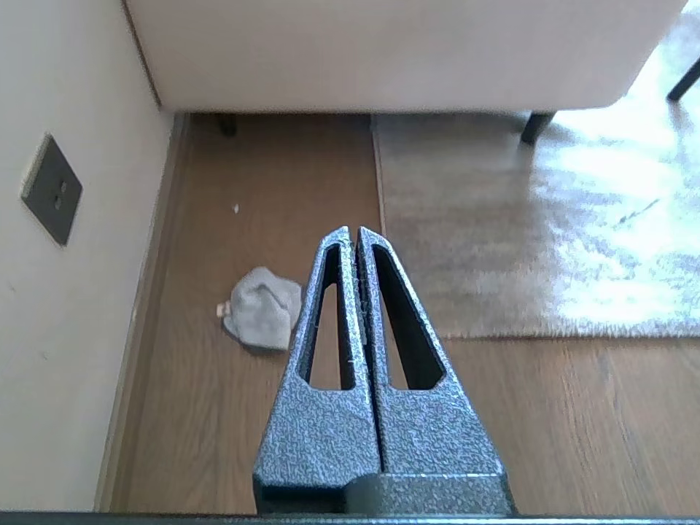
the rug at (574, 240) depth value ... 92.0 cm
pixel (586, 98) distance from viewpoint ... 87.8 cm
the cloth at (262, 313) camera distance ... 74.8 cm
camera-to-pixel (117, 345) distance ... 63.7 cm
pixel (150, 350) depth estimate ... 73.7 cm
pixel (609, 394) camera distance ... 77.8 cm
